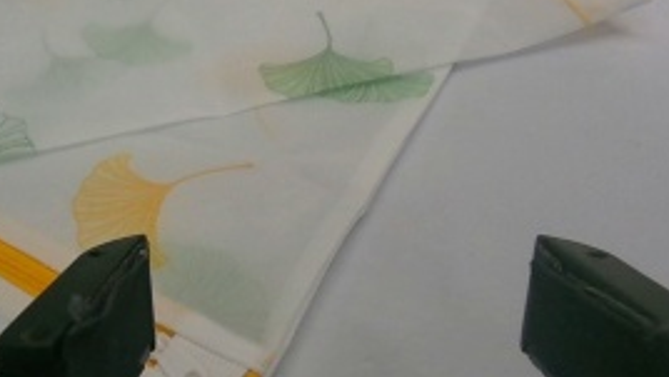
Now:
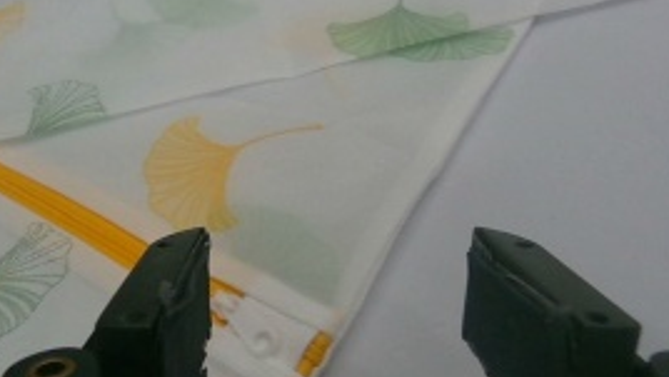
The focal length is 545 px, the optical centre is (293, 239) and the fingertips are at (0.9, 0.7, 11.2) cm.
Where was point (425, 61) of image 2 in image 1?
[352, 102]
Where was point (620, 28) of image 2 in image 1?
[529, 77]
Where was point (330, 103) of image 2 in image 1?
[261, 142]
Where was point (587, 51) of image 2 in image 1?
[501, 96]
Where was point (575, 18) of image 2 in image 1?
[489, 66]
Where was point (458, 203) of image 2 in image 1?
[385, 240]
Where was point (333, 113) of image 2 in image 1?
[264, 152]
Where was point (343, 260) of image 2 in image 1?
[272, 298]
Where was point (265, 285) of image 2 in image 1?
[195, 324]
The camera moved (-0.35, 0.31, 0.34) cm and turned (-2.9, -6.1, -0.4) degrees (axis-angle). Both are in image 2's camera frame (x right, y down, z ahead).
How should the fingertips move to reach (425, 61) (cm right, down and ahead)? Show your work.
Same point in image 1: (352, 102)
Lens distortion: small, but there's too little parallax to triangulate reliably
Estimated depth ≈ 20.9 cm
Right of the camera = (x - centre x) × depth / focal length = (425 - 293) × 20.9 / 545 = 5.1 cm
Down from the camera = (y - centre y) × depth / focal length = (61 - 239) × 20.9 / 545 = -6.8 cm
From the fingertips = (right, down, depth) - fingertips = (5.1, -6.8, 20.9) - (0.9, 0.7, 11.2) = (4.2, -7.5, 9.7) cm
Between the fingers? no
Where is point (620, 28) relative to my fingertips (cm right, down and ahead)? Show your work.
Same point in image 1: (529, 77)
Lens distortion: small, but there's too little parallax to triangulate reliably
Estimated depth ≈ 20.9 cm
Right of the camera ≈ 12.7 cm
Down from the camera ≈ -8.2 cm
From the fingertips = (right, down, depth) - fingertips = (12.7, -8.2, 20.9) - (0.9, 0.7, 11.2) = (11.8, -8.9, 9.7) cm
Between the fingers? no
